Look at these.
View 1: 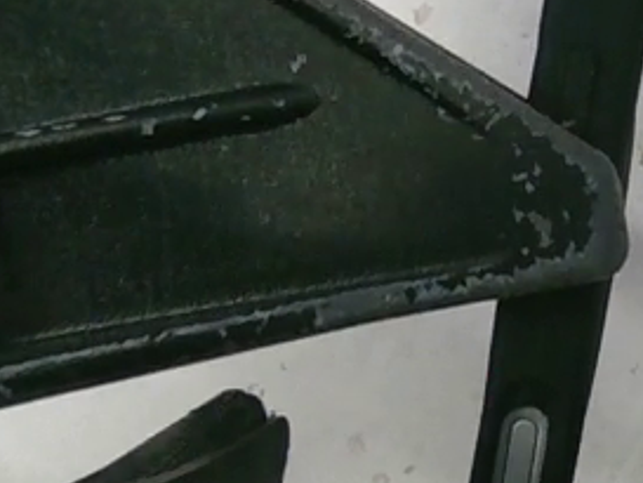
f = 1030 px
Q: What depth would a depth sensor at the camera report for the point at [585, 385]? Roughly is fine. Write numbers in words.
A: Eleven centimetres
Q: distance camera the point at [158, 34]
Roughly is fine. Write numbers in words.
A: Eleven centimetres
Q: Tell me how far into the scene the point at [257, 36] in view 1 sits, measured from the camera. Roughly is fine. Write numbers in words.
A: Eleven centimetres
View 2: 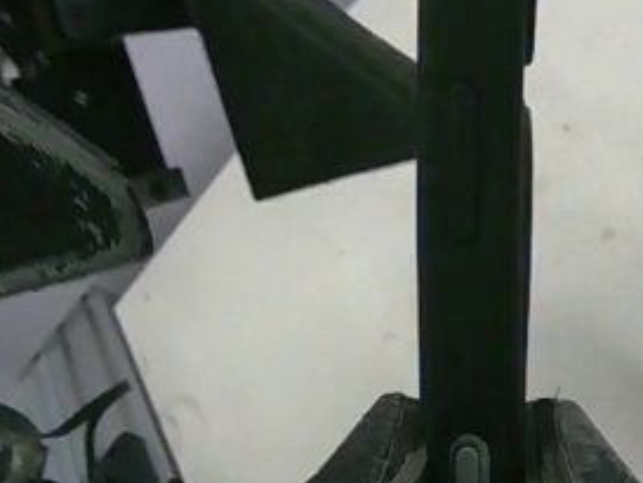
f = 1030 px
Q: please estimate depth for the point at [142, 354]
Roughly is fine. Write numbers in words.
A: Sixty-nine centimetres
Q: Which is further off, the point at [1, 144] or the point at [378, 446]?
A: The point at [1, 144]
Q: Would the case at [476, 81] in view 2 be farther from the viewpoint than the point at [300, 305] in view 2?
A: No
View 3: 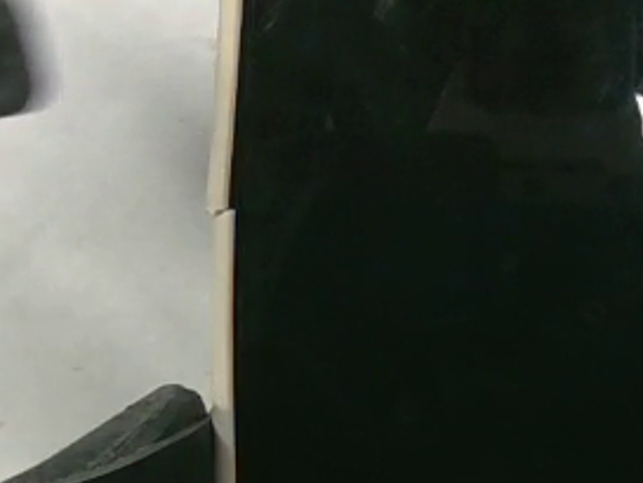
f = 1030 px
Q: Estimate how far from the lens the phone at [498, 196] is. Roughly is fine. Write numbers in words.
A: Thirteen centimetres
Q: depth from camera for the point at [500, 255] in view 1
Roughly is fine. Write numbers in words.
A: Ten centimetres
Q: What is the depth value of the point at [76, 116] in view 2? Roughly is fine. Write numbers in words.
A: Twenty-eight centimetres
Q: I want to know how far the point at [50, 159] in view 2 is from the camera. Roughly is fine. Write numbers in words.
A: Eighteen centimetres
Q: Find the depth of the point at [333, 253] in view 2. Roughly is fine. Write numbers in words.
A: Fifty-eight centimetres
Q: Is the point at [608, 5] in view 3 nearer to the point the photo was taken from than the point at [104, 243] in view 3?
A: Yes
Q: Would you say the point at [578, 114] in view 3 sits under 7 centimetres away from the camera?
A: No
